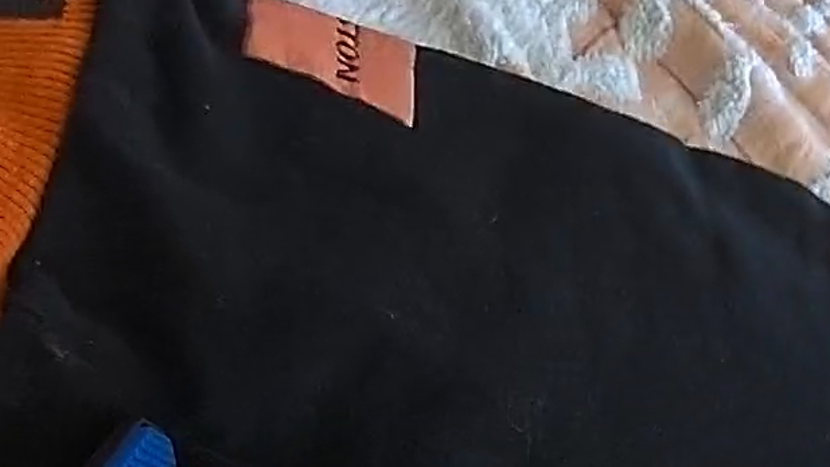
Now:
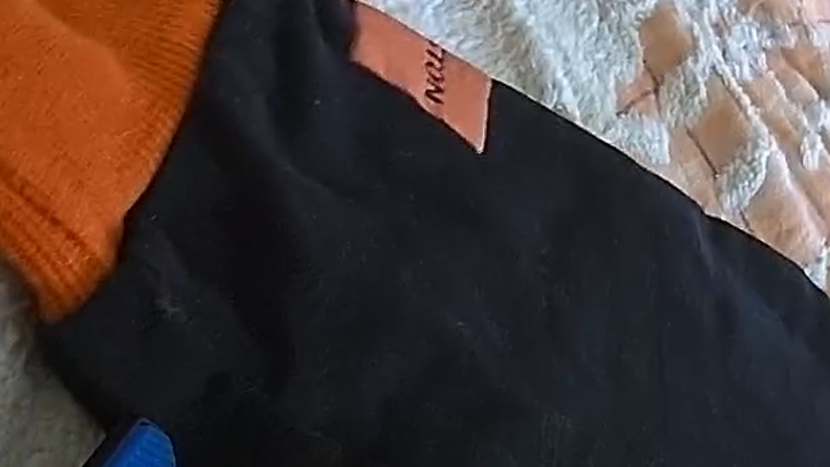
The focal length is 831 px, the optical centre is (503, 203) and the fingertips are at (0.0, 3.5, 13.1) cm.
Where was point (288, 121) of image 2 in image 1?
[176, 133]
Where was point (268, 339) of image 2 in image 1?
[173, 368]
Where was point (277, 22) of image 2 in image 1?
[155, 32]
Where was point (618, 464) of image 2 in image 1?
[603, 440]
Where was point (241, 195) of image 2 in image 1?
[129, 220]
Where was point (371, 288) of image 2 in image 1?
[289, 294]
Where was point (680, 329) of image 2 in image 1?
[666, 276]
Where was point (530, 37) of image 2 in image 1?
out of view
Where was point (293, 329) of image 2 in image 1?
[201, 352]
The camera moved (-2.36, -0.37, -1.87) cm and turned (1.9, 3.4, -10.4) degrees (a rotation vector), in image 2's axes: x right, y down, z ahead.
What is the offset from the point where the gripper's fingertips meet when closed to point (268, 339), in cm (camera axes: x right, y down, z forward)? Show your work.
Match in image 1: (173, 368)
Lens distortion: too large to triangulate
Depth ≈ 13.6 cm
Right of the camera ≈ -4.0 cm
Down from the camera ≈ 2.3 cm
Offset = (right, down, depth) - fingertips = (-4.0, 2.3, 13.6) - (0.0, 3.5, 13.1) = (-4.0, -1.2, 0.5) cm
Between the fingers? maybe
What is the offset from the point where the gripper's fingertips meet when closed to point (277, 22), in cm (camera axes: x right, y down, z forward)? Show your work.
Match in image 1: (155, 32)
Lens distortion: too large to triangulate
Depth ≈ 16.9 cm
Right of the camera ≈ -4.8 cm
Down from the camera ≈ -3.8 cm
Offset = (right, down, depth) - fingertips = (-4.8, -3.8, 16.9) - (0.0, 3.5, 13.1) = (-4.8, -7.3, 3.8) cm
Between the fingers? no
